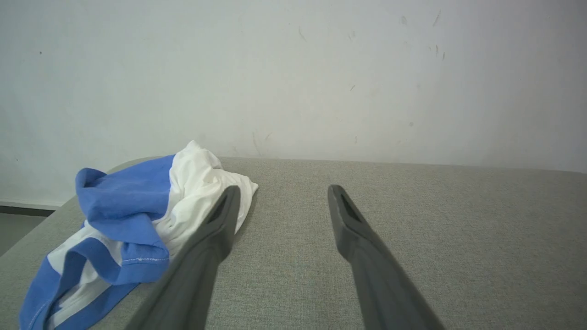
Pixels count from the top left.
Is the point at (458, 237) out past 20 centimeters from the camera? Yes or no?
Yes.
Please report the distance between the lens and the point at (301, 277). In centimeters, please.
22.7 centimeters.
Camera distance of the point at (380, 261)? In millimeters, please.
65 millimeters.
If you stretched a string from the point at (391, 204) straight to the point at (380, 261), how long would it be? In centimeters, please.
29.0 centimeters.
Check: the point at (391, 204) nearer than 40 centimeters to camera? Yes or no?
Yes.
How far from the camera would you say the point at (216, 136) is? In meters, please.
0.611 meters.
